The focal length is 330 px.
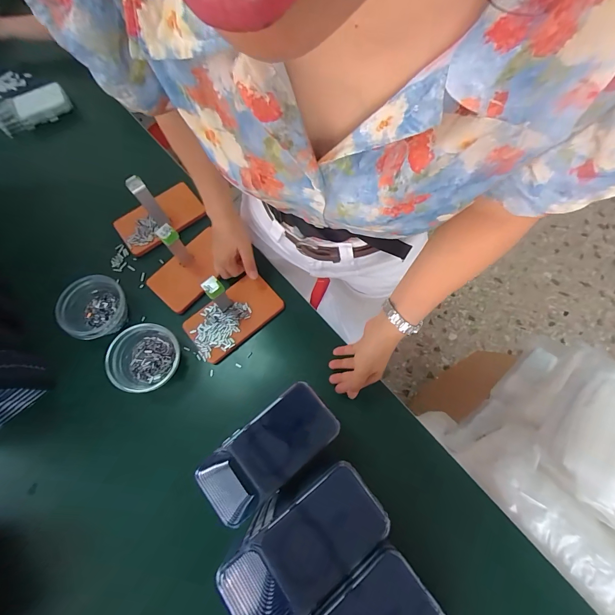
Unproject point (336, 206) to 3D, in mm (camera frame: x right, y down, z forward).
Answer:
(24, -82, 266)

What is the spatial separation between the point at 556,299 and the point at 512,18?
1.497 metres

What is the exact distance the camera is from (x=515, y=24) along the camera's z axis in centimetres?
14.0

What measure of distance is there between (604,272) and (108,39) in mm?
1767

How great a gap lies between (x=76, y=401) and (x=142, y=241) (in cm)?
32.1

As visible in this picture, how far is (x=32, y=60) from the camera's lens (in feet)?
2.366

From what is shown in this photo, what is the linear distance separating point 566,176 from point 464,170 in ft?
0.233

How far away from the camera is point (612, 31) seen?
0.461 ft

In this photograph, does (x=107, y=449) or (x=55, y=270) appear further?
(x=55, y=270)

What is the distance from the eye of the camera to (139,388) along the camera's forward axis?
523 millimetres

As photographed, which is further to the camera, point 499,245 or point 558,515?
point 558,515

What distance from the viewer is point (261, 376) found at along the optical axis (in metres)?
0.605

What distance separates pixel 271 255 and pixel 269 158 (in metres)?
0.386

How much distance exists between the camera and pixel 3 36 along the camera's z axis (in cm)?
71.4

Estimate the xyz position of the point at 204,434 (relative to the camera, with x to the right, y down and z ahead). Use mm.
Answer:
(-188, 231, 597)

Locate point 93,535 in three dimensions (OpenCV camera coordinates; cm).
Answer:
(-37.0, 39.4, 56.7)

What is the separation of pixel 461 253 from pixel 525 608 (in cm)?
48.4

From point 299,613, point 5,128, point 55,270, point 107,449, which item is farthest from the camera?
point 55,270

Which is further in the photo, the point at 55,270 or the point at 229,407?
the point at 55,270

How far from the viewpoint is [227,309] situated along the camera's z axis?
60.2cm

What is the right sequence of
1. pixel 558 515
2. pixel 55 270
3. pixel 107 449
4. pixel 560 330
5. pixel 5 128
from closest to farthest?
1. pixel 558 515
2. pixel 107 449
3. pixel 5 128
4. pixel 55 270
5. pixel 560 330

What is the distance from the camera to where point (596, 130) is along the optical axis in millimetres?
185

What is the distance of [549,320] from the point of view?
1283 millimetres
